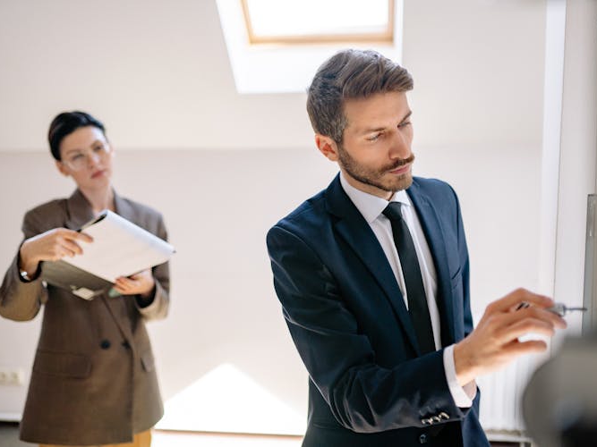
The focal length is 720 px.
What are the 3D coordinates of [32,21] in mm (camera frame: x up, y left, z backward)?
(827, 1089, -2935)

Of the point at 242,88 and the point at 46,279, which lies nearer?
the point at 46,279

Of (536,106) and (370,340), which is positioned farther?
(536,106)

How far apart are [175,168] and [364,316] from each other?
2.49 m

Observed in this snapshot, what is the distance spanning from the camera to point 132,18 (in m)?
2.86

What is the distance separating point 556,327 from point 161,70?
2596 millimetres

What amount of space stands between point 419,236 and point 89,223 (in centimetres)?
128

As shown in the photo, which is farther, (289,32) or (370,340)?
(289,32)

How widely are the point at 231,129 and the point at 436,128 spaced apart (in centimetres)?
93

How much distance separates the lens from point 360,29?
3141mm

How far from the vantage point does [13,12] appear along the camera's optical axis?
9.52ft

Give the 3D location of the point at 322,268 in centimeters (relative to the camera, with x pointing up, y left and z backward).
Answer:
(-7, -4, -116)

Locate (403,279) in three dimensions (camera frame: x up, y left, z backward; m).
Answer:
(-0.10, -0.18, -1.22)

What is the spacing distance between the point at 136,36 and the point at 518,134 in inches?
67.0

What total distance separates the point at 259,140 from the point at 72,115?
43.1 inches

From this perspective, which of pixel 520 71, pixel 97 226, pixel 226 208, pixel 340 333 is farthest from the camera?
pixel 226 208

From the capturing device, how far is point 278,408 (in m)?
3.56

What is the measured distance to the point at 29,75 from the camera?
3.18 m

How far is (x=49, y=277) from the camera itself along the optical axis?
7.17ft

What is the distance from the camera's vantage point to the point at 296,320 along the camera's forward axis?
1.17 metres

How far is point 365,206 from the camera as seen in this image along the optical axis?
1.24 metres

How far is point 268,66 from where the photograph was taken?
125 inches

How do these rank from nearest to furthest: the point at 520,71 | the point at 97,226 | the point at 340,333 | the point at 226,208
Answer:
the point at 340,333 → the point at 97,226 → the point at 520,71 → the point at 226,208
